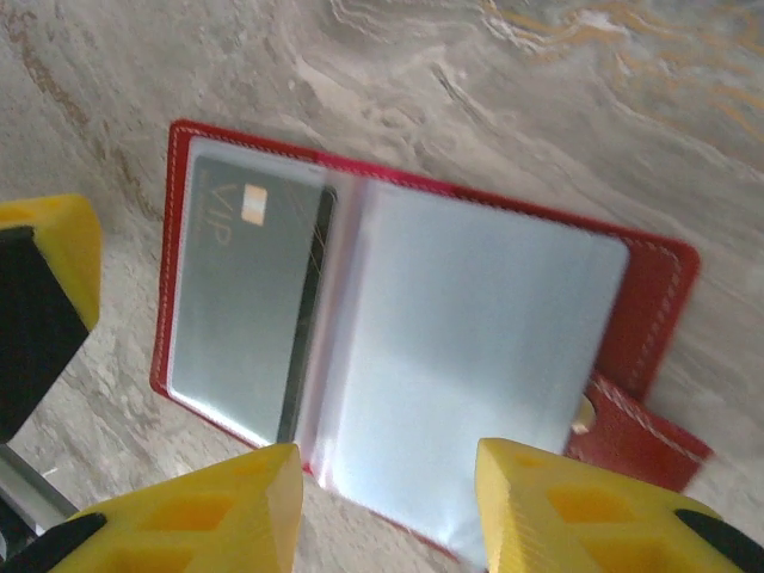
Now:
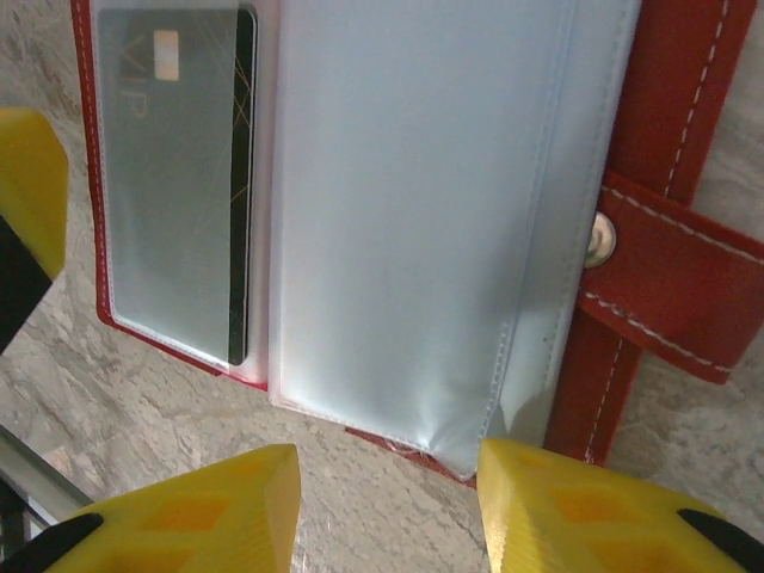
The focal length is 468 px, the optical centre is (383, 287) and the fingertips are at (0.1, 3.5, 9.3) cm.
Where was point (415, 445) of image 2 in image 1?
[435, 539]
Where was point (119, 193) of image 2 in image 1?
[192, 297]
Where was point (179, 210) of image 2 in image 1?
[247, 322]
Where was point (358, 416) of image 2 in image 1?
[386, 507]
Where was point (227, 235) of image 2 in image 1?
[288, 351]
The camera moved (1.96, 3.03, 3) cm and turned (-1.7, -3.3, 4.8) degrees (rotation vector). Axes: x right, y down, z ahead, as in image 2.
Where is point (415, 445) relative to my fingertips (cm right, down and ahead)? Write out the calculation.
In image 1: (435, 539)
Lens distortion: small
With the camera's turn undone = (435, 539) rotated by (1.7, 3.3, -4.8) degrees = (482, 517)
Parallax in y = 517 - 445 = 72 px
Pixels from centre = 517 - 287 = 230 px
Depth = (focal length · move down - pixels from centre · move ahead) / parallax = (468 · 3.03 - 230 · 3) / 72 = (1418.04 - 690) / 72 = 728.04 / 72 = 10.1 cm
Right of the camera = (x - centre x) · depth / focal length = (415 - 383) · 10.1 / 468 = 0.7 cm
Down from the camera = (y - centre y) · depth / focal length = (445 - 287) · 10.1 / 468 = 3.4 cm
From the fingertips = (right, down, depth) - fingertips = (0.7, 3.4, 10.1) - (0.1, 3.5, 9.3) = (0.6, -0.1, 0.8) cm
Between the fingers? maybe
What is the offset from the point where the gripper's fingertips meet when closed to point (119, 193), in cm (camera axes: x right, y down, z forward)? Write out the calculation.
In image 1: (192, 297)
Lens distortion: small
With the camera's turn undone = (192, 297) rotated by (1.7, 3.3, -4.8) degrees = (224, 298)
Parallax in x = 224 - 119 = 105 px
Pixels from centre = 224 - 383 = -159 px
Depth = (focal length · move right - pixels from centre · move ahead) / parallax = (468 · 1.96 - (-159) · 3) / 105 = (917.28 - (-477)) / 105 = 1394.28 / 105 = 13.3 cm
Right of the camera = (x - centre x) · depth / focal length = (119 - 383) · 13.3 / 468 = -7.5 cm
Down from the camera = (y - centre y) · depth / focal length = (193 - 287) · 13.3 / 468 = -2.7 cm
From the fingertips = (right, down, depth) - fingertips = (-7.5, -2.7, 13.3) - (0.1, 3.5, 9.3) = (-7.6, -6.2, 4.0) cm
Between the fingers? no
